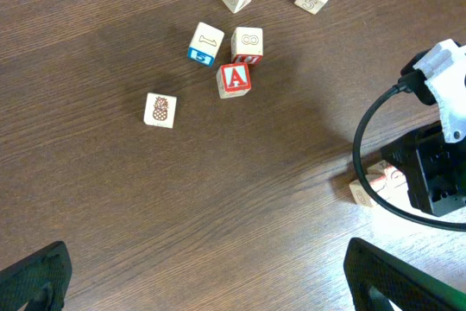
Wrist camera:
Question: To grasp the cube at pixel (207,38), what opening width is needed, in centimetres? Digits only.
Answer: 2.8

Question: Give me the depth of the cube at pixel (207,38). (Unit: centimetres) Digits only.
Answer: 30.0

